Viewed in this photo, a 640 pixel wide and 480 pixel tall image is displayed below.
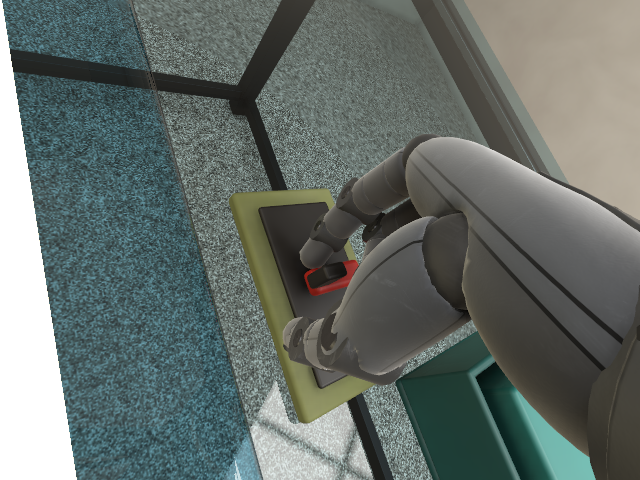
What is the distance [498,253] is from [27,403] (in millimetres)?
103

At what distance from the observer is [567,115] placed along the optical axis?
7.212 ft

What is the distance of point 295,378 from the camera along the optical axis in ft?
0.585

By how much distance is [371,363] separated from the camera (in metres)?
0.104

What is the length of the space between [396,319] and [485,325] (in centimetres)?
2.5

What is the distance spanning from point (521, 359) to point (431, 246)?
31 millimetres

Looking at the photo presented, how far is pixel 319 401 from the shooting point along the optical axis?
0.180m

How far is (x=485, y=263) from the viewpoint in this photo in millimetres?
71

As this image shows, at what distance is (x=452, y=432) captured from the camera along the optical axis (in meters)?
0.194

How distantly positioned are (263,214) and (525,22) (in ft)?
9.453

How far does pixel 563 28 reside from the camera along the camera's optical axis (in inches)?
84.90

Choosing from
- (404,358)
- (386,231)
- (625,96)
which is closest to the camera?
(404,358)

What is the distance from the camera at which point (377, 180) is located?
0.484ft

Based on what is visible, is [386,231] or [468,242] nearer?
[468,242]

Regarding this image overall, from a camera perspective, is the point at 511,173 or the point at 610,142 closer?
the point at 511,173

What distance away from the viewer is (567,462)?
0.589ft

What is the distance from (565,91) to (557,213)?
2.746 m

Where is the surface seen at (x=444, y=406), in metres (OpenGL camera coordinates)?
(0.069, -0.093, -0.196)

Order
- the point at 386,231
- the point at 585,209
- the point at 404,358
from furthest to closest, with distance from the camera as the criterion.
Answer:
the point at 386,231
the point at 404,358
the point at 585,209

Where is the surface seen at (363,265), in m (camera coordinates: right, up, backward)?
(0.012, -0.007, -0.101)

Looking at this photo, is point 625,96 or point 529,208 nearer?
point 529,208

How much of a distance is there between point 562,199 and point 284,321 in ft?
0.471

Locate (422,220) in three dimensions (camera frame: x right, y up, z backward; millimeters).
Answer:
(27, 5, -92)
